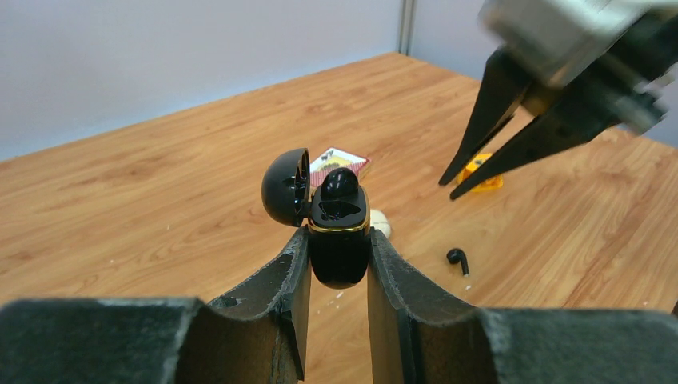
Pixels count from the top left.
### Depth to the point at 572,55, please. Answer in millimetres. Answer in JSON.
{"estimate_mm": 109}

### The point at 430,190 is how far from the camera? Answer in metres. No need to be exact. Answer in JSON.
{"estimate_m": 0.46}

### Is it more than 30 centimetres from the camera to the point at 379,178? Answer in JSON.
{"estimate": true}

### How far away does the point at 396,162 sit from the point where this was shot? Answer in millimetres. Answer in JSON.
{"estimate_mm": 505}

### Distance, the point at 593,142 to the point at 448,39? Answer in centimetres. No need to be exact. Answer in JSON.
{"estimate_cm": 42}

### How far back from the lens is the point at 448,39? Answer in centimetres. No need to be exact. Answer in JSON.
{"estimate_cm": 82}

